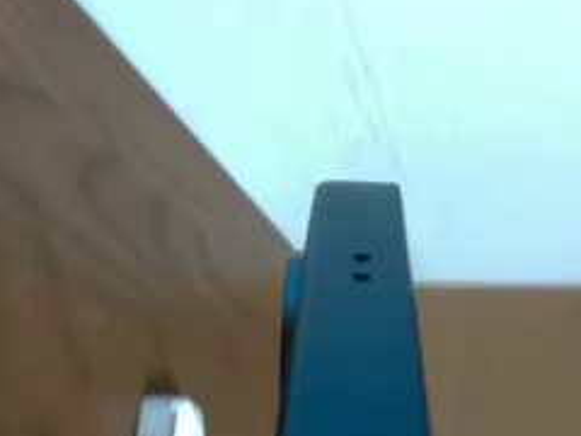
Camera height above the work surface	10.4 in
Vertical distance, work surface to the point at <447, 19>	8.4 in
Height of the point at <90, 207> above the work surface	0.0 in
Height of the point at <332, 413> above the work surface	9.6 in
